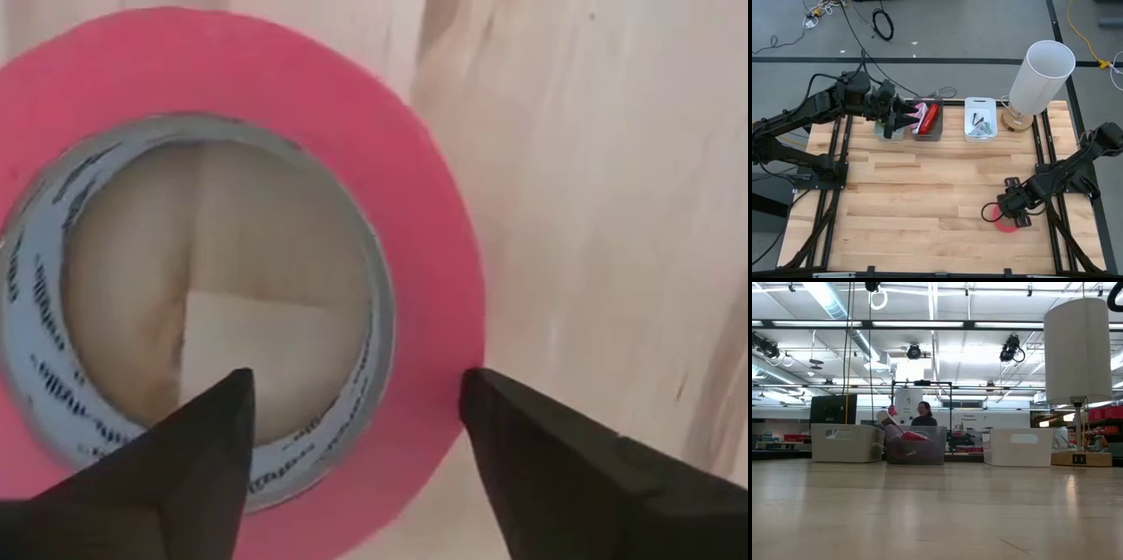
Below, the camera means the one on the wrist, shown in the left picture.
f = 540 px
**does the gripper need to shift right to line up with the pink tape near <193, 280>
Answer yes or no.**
No.

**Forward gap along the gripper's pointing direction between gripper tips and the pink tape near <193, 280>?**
Approximately 2.6cm.

